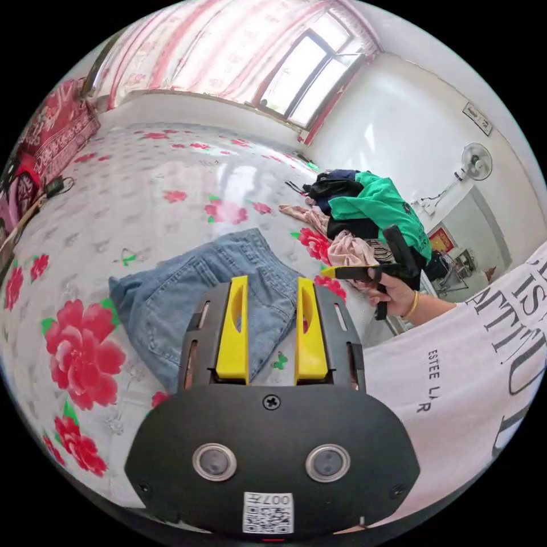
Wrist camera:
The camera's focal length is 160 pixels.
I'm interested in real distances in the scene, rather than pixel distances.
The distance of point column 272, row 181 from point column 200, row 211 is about 28.4 inches.
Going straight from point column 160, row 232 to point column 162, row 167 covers 21.7 inches.
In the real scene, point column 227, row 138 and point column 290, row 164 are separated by 34.0 inches, point to point.
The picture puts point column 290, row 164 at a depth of 68.4 inches.
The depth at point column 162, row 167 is 23.9 inches.
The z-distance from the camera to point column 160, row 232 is 16.0 inches.
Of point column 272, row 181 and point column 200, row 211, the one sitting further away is point column 272, row 181.
